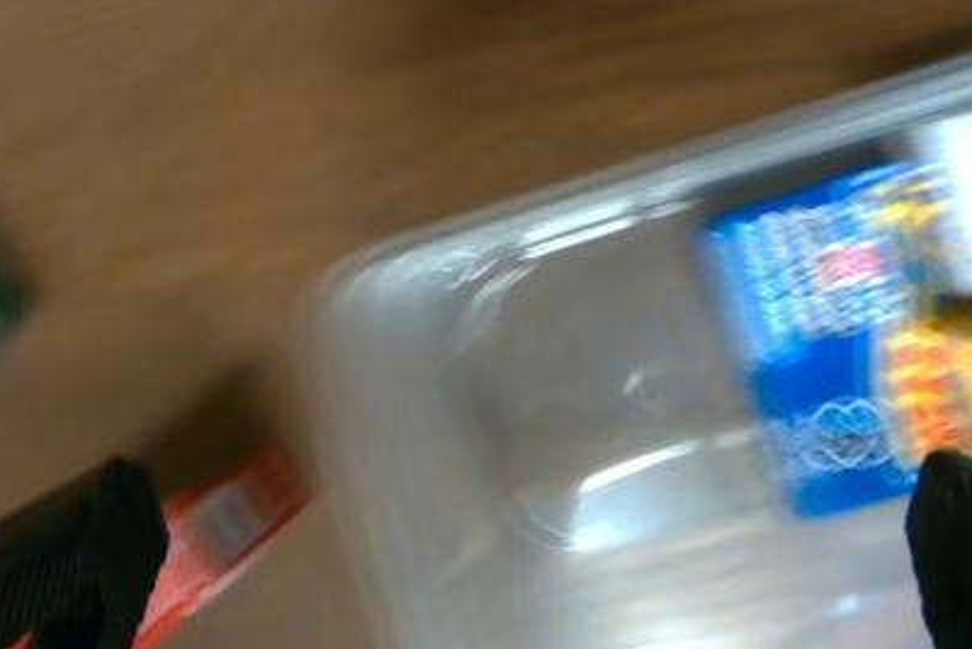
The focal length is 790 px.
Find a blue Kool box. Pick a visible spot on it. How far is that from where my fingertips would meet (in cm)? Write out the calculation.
Where the fingertips would meet: pixel (509, 494), depth ≈ 9.5 cm
Blue Kool box: pixel (820, 251), depth ≈ 24.4 cm
Forward = object depth − fingertip depth = 24.4 − 9.5 = 14.9 cm
Right of the fingertips ≈ 9.4 cm
Down from the fingertips ≈ -2.2 cm
Total distance = √(forward² + right² + down²) = √(14.9² + 9.4² + (-2.2)²) = 17.8 cm
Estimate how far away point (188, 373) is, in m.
0.299
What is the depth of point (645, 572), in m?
0.278
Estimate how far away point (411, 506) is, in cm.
28.8
